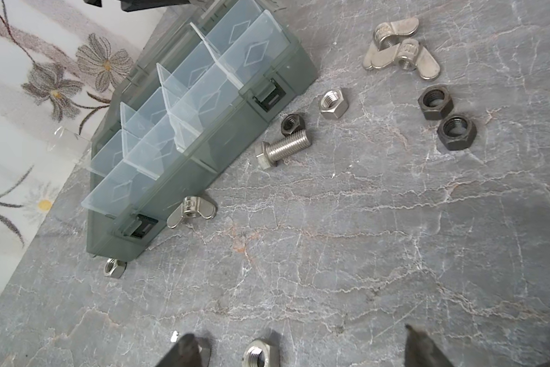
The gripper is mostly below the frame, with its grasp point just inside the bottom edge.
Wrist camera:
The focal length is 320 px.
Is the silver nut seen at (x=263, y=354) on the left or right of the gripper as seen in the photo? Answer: left
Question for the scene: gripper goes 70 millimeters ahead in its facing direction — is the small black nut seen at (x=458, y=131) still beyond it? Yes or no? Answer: Yes
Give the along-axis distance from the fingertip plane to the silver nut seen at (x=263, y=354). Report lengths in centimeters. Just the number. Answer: 8.4
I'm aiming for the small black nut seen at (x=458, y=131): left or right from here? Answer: right
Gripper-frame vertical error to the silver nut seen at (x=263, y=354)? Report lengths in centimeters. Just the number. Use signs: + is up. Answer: -12.2
